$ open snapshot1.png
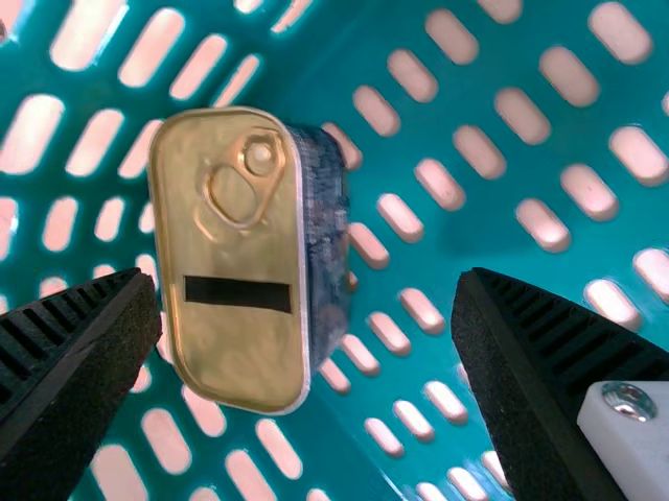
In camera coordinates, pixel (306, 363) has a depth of one hundred thirty-three millimetres.
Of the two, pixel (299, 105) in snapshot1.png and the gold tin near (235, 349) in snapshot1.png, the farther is pixel (299, 105) in snapshot1.png.
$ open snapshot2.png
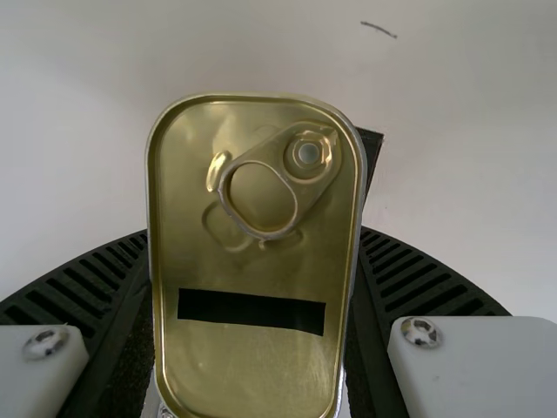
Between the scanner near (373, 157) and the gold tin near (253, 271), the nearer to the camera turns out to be the gold tin.
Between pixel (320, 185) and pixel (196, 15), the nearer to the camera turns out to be pixel (320, 185).
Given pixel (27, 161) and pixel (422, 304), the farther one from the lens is pixel (27, 161).
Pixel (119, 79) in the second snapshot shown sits two hundred three millimetres from the camera.
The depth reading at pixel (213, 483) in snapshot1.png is one hundred forty millimetres.
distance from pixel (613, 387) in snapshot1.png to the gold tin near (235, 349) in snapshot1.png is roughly one hundred eleven millimetres
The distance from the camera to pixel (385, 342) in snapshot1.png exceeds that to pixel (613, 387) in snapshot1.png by one hundred twelve millimetres.
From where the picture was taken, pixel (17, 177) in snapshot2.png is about two hundred fifteen millimetres away.
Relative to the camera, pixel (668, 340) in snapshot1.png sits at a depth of one hundred forty-one millimetres.
